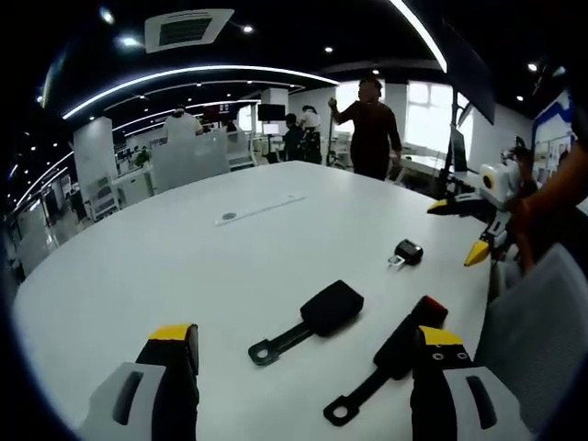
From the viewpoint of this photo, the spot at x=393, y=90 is 121.2 in away.
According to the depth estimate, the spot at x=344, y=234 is 17.0 in from the camera.
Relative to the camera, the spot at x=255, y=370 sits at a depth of 7.0 in.
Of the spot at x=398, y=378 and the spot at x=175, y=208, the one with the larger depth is the spot at x=175, y=208.
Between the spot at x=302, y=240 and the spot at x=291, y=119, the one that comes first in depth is the spot at x=302, y=240.
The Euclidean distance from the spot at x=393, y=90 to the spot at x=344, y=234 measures 179.2 in.
